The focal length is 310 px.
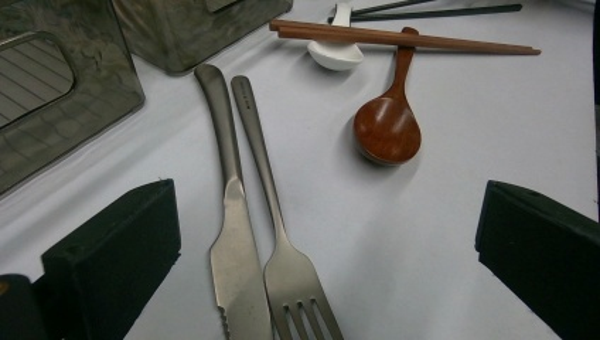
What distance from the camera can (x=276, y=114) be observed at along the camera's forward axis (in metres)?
0.20

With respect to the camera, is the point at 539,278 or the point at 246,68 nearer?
the point at 539,278

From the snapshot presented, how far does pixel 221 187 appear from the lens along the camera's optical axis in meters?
0.16

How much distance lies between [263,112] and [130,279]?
5.77 inches

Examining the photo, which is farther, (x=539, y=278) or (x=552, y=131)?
(x=552, y=131)

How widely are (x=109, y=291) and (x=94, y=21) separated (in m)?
0.14

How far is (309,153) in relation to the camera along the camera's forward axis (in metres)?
0.18

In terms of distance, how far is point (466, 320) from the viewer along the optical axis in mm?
133

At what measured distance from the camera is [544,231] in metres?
0.07

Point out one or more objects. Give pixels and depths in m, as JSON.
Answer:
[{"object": "steel knife", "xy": [231, 213], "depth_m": 0.151}]

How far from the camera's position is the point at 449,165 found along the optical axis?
0.19 metres

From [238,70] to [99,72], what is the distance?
0.09 metres

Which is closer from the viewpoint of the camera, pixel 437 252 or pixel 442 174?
pixel 437 252

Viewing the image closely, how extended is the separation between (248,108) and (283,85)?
3.7 centimetres

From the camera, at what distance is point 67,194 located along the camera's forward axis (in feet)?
0.49

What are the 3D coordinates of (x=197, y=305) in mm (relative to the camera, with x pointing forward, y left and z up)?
(125, 42, -55)

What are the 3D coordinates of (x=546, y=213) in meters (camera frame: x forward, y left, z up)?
(0.067, -0.054, -0.009)

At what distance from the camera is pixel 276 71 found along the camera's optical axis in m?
0.23
